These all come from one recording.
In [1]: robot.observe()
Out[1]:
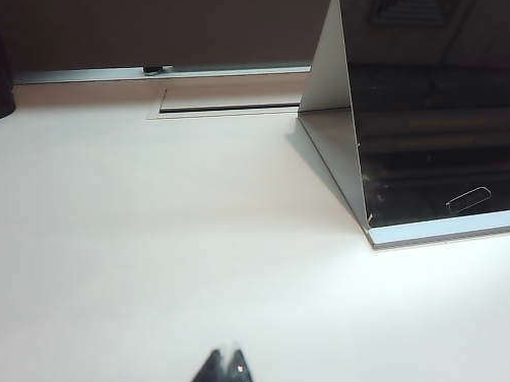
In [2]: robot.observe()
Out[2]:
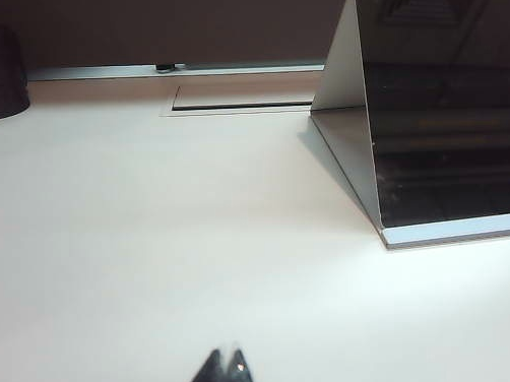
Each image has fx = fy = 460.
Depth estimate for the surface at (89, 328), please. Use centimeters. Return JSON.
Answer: {"value_cm": 28.1}
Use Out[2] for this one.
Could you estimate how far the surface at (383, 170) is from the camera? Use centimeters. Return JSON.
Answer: {"value_cm": 35.2}
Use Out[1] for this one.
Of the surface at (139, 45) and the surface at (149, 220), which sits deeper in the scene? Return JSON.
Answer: {"value": "surface at (139, 45)"}
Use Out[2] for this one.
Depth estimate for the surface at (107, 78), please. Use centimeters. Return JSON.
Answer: {"value_cm": 67.8}
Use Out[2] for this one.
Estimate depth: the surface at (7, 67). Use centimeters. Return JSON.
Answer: {"value_cm": 55.6}
